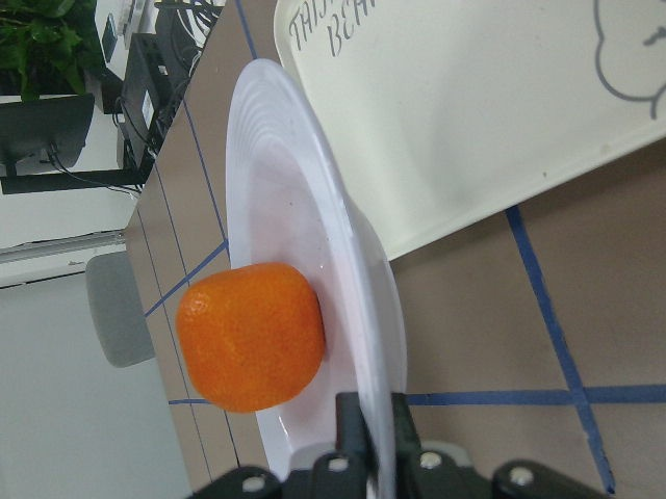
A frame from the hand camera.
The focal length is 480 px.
Query: Say the depth of the spot at 643,422. In m, please. A rough figure will do. Leave out the unit.
Result: 0.26
Query: How much distance separates the camera from the spot at 204,292 (m)? A rough figure will do. Leave out the unit.
Result: 0.24
Query: The spot at 114,335 further away than the spot at 607,270?
Result: yep
Query: Depth order question: does the spot at 556,307 come after the spot at 471,387 going away from the camera?
Result: nope
Query: Distance, the spot at 163,58 to the spot at 204,292 (m)? A rough figure will do. Leave out the unit.
Result: 0.79
Query: Say whether the spot at 163,58 is located less than 1.1 m from the camera that shot this.
Result: yep
Query: In three-dimensional space, how far apart are the spot at 643,422 and the spot at 114,335 (m)? A rough figure will do. Leave out the unit.
Result: 1.73
